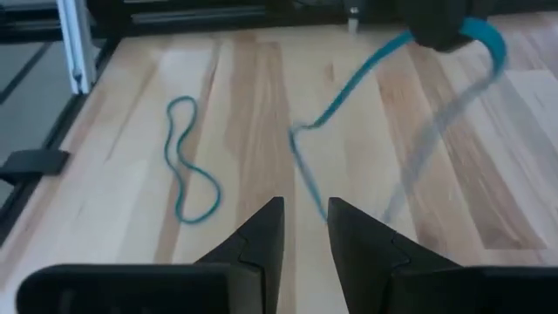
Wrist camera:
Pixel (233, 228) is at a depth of 8.5 inches.
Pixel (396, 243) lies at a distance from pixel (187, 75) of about 12.4 inches.
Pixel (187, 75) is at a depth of 12.8 inches.
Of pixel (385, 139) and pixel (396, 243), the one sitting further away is pixel (385, 139).
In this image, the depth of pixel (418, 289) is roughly 2.0 inches.
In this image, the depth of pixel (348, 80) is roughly 11.9 inches.
